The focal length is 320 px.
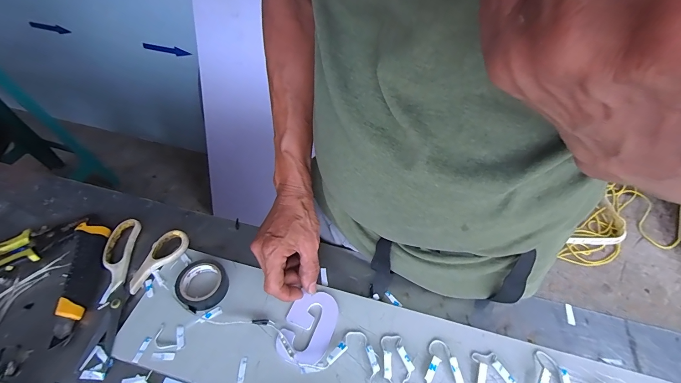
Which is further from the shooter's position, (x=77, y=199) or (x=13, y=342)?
(x=77, y=199)

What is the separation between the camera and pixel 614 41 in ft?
0.220

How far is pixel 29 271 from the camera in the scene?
0.398 meters

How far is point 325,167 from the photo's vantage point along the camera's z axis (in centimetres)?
30.4

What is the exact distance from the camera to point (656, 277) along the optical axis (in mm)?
1247

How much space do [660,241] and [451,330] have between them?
1.527 metres

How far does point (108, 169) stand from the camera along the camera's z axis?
1393 mm

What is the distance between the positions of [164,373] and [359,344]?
0.212 meters

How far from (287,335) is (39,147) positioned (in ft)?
5.306

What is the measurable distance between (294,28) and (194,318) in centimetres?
35.6

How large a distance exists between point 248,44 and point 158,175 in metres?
0.832

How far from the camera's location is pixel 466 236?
25.9 cm

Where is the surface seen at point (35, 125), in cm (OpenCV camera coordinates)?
(-127.3, -27.5, 131.8)

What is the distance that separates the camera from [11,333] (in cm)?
36.1

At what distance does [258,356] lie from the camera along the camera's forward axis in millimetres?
351

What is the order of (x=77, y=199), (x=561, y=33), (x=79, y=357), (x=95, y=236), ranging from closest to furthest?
(x=561, y=33)
(x=79, y=357)
(x=95, y=236)
(x=77, y=199)

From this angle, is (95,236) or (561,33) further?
(95,236)

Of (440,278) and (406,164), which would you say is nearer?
(406,164)

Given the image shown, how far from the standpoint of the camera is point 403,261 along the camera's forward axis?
1.172 ft

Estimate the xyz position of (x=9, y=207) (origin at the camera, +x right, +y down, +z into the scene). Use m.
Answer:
(-0.487, 0.023, 0.465)

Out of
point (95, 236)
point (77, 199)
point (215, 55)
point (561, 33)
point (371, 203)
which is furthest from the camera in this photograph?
point (215, 55)

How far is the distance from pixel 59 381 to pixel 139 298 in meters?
0.101

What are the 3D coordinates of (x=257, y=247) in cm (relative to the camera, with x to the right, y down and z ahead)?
(-9.6, 6.4, 36.3)
